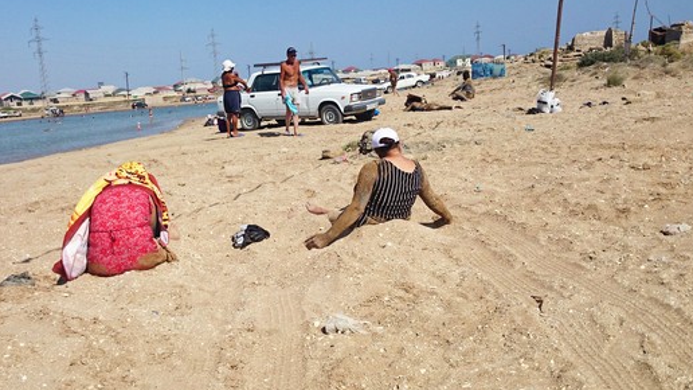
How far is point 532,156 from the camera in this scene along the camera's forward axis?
8.65 meters

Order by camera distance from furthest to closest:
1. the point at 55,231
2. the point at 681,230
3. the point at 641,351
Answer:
1. the point at 55,231
2. the point at 681,230
3. the point at 641,351

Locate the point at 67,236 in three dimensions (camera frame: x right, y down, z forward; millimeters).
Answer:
(-2277, 332, 4713)

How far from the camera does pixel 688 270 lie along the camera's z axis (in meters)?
4.49

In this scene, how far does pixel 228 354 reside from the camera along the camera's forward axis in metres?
3.70

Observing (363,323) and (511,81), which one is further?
(511,81)

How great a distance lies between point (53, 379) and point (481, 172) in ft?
19.8

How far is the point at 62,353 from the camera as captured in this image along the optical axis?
3.62 metres

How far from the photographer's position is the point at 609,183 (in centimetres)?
697

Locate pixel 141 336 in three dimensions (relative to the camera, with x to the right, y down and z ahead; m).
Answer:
(-1.37, 0.95, 3.88)

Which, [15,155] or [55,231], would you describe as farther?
[15,155]

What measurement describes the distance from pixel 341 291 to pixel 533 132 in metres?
7.11

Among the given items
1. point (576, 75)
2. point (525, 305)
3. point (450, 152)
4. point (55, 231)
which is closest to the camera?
point (525, 305)

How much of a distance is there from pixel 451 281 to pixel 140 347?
2.30m

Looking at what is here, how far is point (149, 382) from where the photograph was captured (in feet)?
11.2

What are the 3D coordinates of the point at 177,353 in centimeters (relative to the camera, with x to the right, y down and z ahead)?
(-108, 101, 374)

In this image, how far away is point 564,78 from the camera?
74.4 ft

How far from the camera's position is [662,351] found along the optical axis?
138 inches

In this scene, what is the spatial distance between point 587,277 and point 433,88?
3419 centimetres

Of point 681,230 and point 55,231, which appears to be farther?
point 55,231

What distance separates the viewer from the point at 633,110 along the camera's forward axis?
1168cm

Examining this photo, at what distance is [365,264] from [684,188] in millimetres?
3811

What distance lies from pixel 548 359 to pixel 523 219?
2755mm
